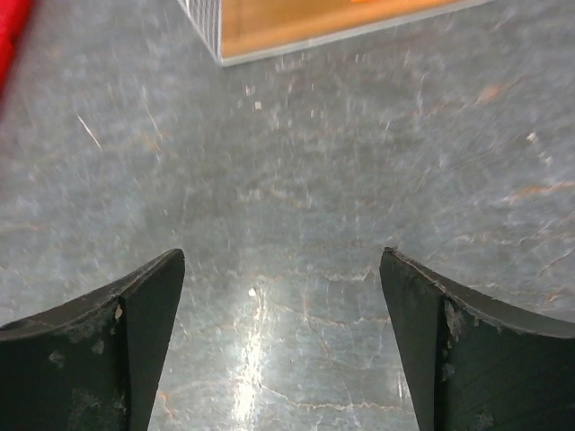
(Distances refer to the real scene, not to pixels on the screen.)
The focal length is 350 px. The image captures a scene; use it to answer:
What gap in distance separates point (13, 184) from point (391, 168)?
1.578ft

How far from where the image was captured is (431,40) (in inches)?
13.91

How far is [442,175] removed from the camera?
316 mm

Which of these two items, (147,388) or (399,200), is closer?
(147,388)

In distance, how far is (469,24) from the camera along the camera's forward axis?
347 mm

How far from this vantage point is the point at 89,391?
7.8 cm

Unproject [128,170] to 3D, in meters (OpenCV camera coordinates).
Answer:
(-0.188, -0.055, 0.416)

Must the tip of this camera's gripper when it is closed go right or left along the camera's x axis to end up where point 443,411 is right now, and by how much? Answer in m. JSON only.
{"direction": "right", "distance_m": 0.045}

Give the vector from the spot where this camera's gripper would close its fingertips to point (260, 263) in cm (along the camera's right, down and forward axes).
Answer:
(-2.3, 2.8, 19.2)

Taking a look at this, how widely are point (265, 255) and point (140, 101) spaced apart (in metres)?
0.264

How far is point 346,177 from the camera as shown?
34.0cm

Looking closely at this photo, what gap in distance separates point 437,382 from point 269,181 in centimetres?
28.2

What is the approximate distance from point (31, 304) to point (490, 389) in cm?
47.7

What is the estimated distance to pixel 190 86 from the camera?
1.388ft

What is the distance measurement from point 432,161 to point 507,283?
4.75 inches

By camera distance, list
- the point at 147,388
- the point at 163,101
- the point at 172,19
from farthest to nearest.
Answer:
the point at 172,19, the point at 163,101, the point at 147,388

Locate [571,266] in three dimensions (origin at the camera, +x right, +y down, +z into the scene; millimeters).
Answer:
(224, 39, 272)

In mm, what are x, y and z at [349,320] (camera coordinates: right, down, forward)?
(56, 91, 306)

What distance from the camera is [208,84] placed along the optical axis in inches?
16.38

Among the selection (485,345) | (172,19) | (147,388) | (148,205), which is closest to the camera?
(485,345)

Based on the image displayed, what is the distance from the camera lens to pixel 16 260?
1.399ft

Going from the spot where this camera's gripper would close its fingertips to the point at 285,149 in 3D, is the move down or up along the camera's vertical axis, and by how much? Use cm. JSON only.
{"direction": "up", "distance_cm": 8.7}

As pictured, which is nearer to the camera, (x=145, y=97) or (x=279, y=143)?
(x=279, y=143)

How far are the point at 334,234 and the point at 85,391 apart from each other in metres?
0.269

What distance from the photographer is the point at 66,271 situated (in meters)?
0.402

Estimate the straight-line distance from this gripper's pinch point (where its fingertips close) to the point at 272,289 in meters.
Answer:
0.189

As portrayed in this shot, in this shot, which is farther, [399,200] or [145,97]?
[145,97]
